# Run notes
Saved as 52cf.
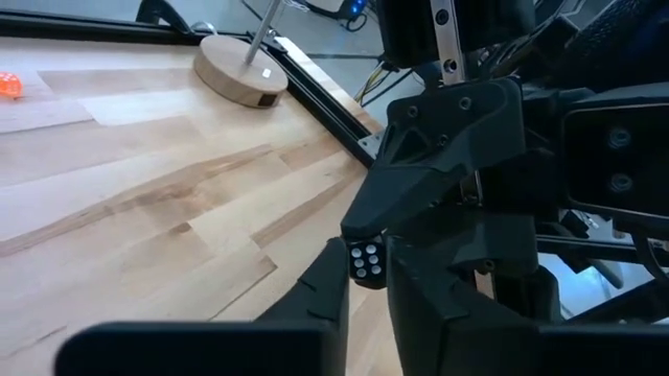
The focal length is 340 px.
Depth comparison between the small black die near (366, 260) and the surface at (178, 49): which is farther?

The surface at (178, 49)

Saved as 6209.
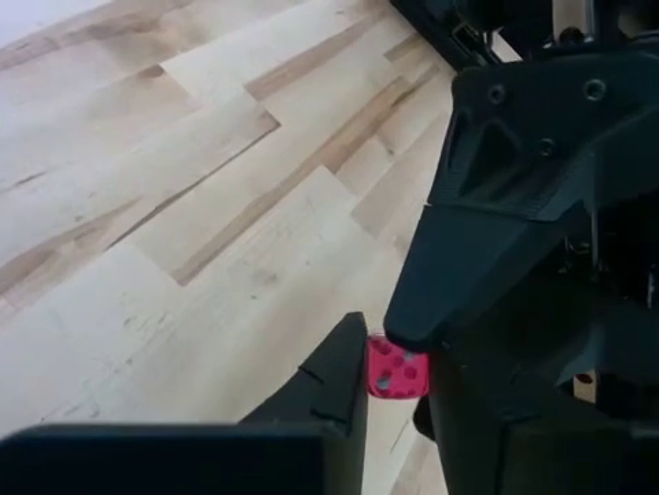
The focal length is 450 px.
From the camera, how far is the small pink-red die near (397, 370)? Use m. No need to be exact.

0.10 m

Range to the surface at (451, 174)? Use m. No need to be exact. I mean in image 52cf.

0.12 m

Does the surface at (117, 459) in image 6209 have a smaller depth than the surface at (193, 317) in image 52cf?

Yep

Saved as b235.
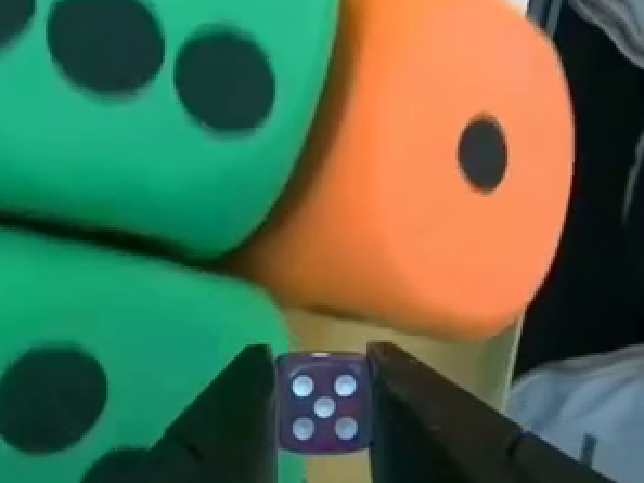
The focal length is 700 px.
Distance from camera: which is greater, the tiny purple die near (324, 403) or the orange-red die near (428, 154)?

The orange-red die

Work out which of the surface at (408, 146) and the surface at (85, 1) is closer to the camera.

The surface at (85, 1)

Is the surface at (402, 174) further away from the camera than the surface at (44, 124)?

Yep

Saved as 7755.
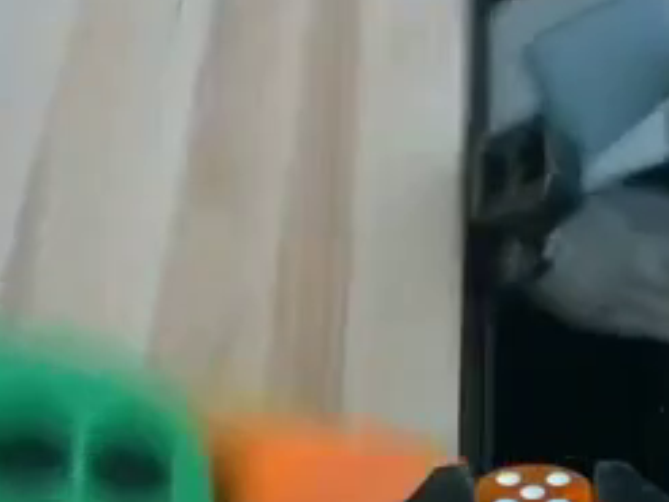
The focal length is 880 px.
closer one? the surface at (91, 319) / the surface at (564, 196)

The surface at (91, 319)

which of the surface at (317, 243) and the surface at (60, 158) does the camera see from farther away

The surface at (317, 243)

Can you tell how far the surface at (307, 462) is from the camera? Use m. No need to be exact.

0.22 m

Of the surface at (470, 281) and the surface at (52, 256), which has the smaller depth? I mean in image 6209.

The surface at (470, 281)

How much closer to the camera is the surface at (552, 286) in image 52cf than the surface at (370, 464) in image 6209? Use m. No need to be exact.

0.11 m

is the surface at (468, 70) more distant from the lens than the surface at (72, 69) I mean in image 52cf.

Nope

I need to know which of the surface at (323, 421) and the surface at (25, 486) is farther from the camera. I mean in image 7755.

The surface at (323, 421)

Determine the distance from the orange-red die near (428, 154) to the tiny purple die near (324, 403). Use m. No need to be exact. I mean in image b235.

0.07 m

